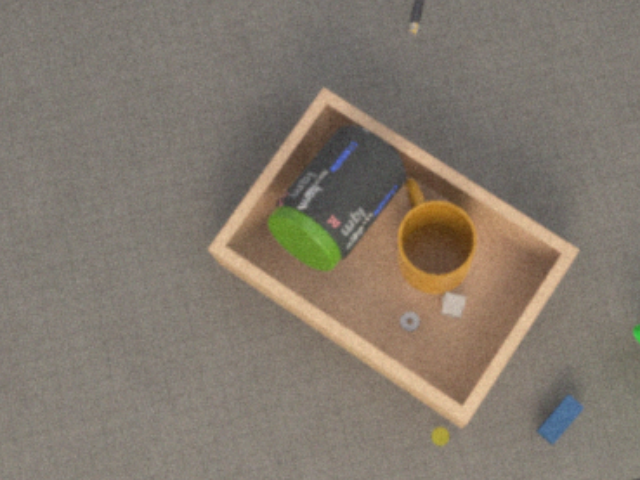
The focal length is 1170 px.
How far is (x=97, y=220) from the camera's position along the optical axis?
4.077 feet

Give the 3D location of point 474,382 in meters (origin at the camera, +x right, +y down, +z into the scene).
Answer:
(0.155, 0.143, 1.181)

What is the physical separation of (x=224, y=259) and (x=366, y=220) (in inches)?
5.68

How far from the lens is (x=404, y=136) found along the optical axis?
4.071 feet

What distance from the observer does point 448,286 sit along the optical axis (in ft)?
3.834

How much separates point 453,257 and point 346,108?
18.9 cm

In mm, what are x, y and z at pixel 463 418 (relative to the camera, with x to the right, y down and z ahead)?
(135, 167, 1103)

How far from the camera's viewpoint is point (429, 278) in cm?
111.3

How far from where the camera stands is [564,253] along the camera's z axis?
1129 millimetres

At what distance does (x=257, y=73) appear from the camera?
1.265m

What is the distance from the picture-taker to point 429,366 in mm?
1187

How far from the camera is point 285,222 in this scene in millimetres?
1110

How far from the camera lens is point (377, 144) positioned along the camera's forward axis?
1.132 m

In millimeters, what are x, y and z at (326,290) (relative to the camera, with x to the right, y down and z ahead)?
(7, 52, 1209)
